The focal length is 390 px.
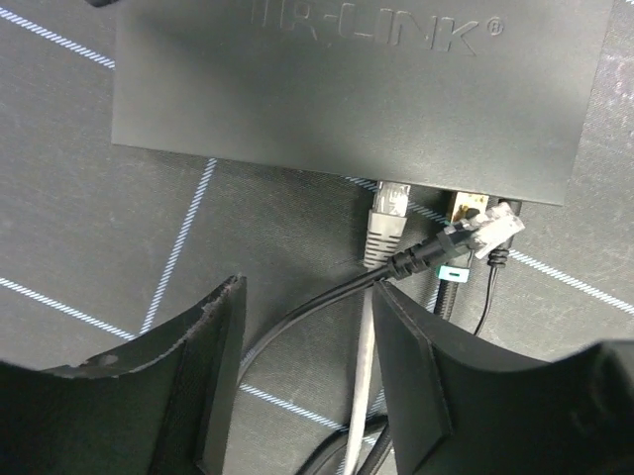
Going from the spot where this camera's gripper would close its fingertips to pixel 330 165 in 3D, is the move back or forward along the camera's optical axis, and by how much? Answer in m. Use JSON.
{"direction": "back", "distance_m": 0.019}

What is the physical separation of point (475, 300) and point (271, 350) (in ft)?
0.296

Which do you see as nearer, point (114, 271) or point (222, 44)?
point (222, 44)

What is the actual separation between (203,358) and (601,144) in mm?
166

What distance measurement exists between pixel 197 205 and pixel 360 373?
98 mm

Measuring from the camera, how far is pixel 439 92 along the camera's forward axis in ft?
0.415

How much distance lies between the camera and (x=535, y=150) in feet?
0.424

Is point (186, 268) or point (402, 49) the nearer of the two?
point (402, 49)

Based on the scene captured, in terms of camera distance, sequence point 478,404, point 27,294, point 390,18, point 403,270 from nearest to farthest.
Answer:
point 478,404, point 390,18, point 403,270, point 27,294

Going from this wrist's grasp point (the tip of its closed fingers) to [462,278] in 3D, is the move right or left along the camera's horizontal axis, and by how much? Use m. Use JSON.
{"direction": "right", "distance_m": 0.058}

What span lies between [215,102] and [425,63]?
0.229ft

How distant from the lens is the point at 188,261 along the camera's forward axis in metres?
0.164

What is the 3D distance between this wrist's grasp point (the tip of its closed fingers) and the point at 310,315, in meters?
0.022

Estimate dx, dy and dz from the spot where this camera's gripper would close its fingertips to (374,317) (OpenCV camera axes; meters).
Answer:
(0.024, 0.010, -0.008)

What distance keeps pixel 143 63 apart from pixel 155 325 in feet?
0.344

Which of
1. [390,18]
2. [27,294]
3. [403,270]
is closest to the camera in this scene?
[390,18]

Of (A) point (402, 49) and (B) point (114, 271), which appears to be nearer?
(A) point (402, 49)

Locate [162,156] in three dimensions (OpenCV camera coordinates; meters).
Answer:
(-0.062, -0.033, 0.156)

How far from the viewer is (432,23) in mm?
123

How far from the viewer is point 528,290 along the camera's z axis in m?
0.163

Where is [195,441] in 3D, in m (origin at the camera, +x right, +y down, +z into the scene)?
(-0.026, 0.043, 0.082)

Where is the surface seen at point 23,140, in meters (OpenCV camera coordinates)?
(-0.120, -0.041, 0.156)

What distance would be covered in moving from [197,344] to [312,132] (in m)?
0.077

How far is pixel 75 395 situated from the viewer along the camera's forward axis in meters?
0.044

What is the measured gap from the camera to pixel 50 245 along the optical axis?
6.44 inches

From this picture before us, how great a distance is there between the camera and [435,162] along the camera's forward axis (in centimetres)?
13.0

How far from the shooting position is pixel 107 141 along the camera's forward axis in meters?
0.156
